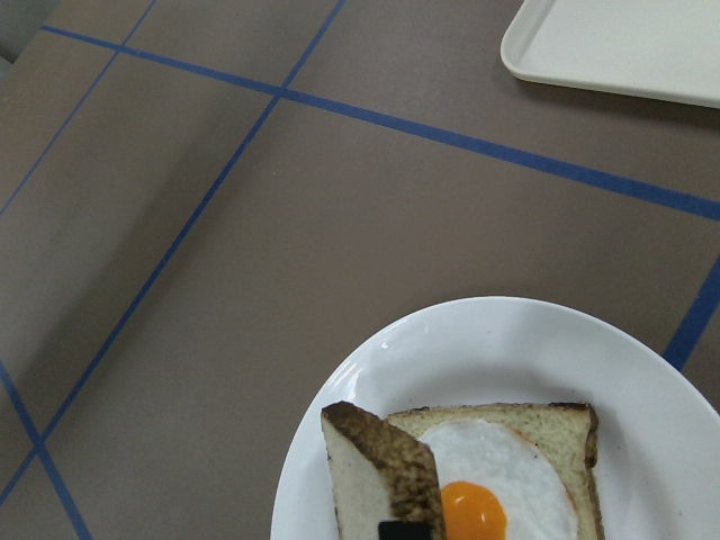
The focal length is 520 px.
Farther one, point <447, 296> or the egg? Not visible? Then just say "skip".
Point <447, 296>.
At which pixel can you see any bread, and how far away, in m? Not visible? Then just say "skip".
<377, 468>, 0.152 m
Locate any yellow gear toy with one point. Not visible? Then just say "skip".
skip
